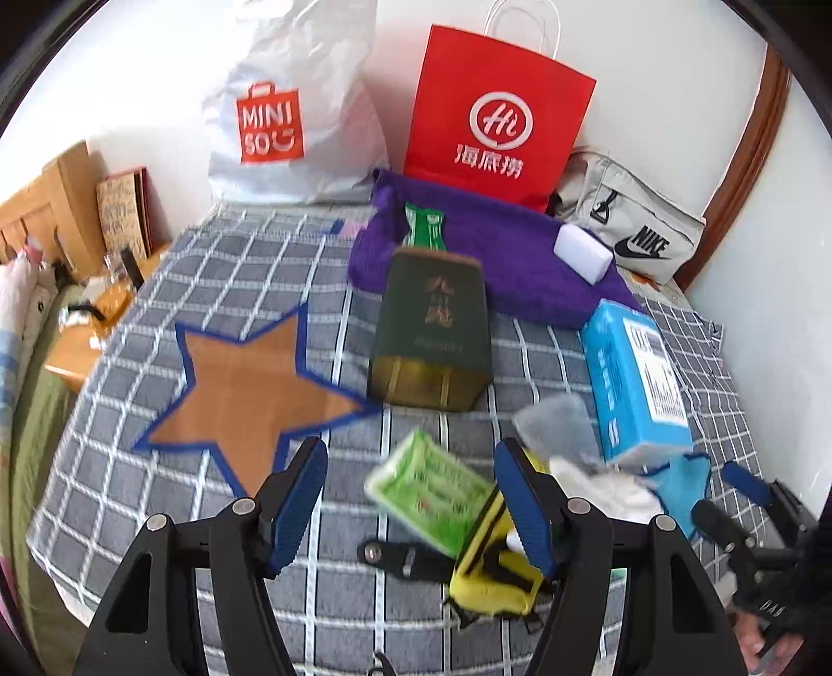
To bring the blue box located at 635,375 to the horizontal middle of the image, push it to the left.
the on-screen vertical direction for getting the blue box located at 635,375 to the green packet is down
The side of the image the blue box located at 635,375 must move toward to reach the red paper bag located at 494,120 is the left.
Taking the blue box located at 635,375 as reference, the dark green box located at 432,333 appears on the left side in the photo.
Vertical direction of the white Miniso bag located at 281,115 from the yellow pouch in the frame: up
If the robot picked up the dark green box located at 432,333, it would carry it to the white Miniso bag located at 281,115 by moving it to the left in the frame.
